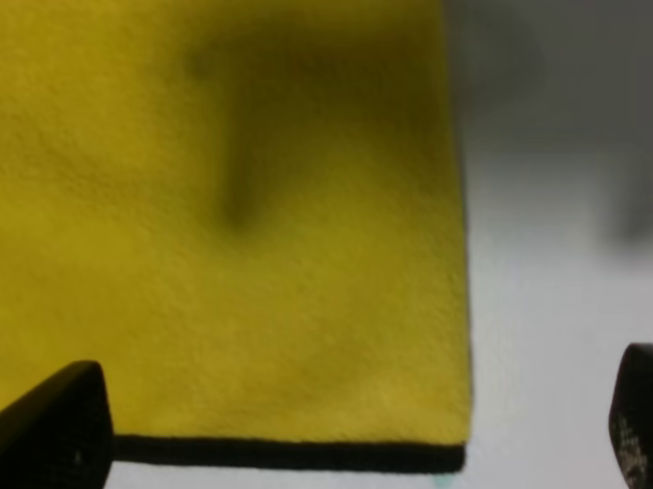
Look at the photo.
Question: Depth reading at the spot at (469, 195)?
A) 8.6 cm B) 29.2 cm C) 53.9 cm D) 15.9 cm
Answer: D)

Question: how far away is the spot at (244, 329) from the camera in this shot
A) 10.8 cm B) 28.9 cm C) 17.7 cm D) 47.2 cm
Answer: C)

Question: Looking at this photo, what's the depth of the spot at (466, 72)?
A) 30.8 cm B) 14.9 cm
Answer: B)

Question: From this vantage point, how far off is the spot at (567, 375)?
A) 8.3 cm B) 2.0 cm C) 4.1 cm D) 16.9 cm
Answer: D)

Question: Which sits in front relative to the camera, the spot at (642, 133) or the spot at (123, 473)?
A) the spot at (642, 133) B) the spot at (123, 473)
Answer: A)

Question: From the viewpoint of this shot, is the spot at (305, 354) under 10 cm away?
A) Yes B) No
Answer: B)

